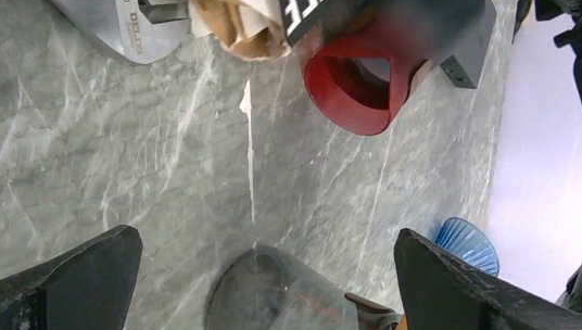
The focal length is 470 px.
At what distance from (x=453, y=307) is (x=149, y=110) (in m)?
0.196

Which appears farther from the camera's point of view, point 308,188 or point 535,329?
point 308,188

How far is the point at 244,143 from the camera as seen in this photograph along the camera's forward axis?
1.020 ft

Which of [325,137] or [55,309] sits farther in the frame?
[325,137]

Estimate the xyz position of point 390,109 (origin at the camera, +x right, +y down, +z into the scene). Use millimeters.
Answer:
(68, -38, 323)

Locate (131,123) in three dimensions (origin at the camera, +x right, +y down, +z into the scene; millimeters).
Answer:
(-82, -21, 242)

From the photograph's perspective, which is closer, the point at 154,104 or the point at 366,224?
the point at 154,104

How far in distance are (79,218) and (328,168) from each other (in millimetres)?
217

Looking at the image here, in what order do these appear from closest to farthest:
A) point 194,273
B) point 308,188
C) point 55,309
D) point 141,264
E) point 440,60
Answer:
point 55,309
point 141,264
point 194,273
point 440,60
point 308,188

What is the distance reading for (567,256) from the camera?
823mm

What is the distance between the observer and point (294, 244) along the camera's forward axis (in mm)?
378

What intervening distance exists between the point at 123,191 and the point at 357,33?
0.611 ft

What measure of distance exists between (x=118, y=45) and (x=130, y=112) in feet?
0.128

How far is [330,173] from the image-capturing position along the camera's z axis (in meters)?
0.399

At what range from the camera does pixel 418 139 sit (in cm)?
53.1

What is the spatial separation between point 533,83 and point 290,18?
0.694 m

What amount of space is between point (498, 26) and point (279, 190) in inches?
19.74

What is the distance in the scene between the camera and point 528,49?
0.791 meters

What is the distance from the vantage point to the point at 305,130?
14.19 inches

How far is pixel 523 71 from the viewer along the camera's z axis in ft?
2.632

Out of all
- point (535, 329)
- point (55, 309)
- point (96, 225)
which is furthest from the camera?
point (96, 225)

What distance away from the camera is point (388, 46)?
0.310 m

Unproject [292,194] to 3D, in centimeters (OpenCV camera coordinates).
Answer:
(0.1, 2.3, 36.2)
